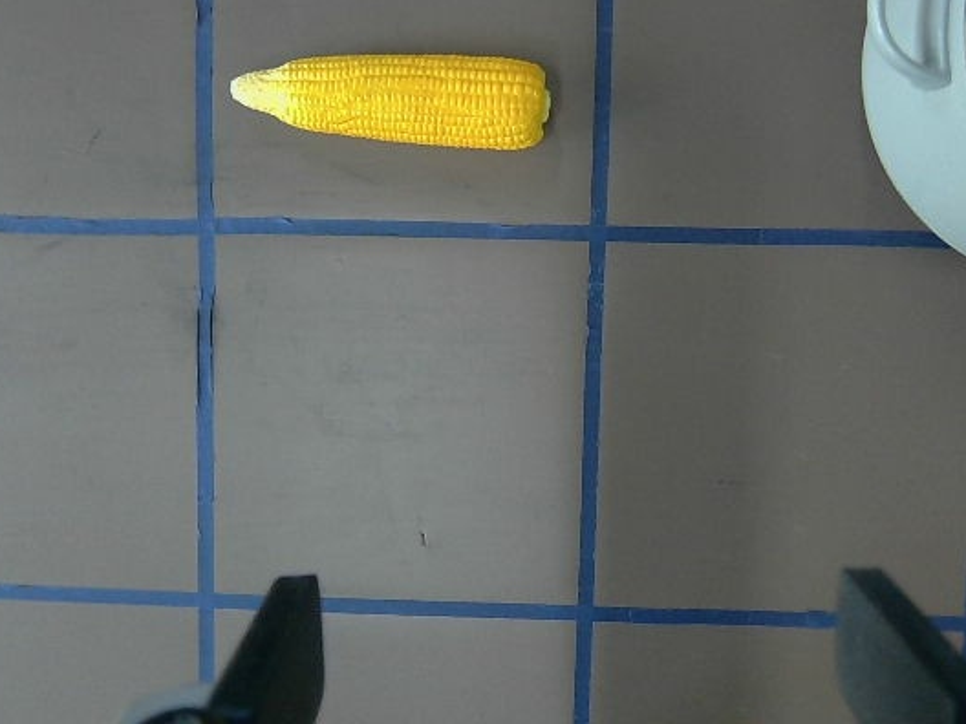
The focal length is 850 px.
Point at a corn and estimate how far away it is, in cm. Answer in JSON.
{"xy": [450, 101], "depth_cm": 46.5}
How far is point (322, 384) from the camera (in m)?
0.525
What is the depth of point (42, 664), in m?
0.544
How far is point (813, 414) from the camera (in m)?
0.517
